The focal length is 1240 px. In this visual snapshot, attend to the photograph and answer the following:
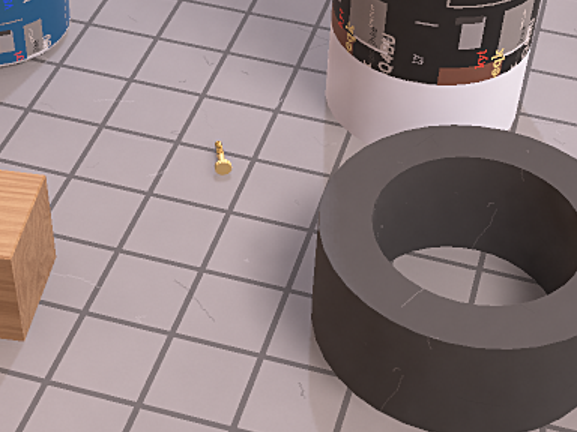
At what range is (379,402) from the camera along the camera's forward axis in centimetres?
43.5

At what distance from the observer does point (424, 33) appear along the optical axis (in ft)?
1.625

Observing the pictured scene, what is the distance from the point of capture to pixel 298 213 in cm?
51.0

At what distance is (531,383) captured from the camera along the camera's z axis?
0.413 m

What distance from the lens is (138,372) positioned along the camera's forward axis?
446 millimetres

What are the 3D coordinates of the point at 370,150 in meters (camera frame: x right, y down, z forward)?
(0.031, -0.025, 0.467)

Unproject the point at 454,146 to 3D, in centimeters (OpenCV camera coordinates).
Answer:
(6.3, -2.7, 47.1)

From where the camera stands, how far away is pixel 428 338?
40.1 centimetres

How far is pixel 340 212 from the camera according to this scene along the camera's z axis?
17.40 inches

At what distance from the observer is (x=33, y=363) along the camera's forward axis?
447mm

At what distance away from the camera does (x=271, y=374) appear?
0.448 metres

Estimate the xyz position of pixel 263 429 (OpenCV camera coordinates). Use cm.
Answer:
(-0.9, 7.4, 43.0)
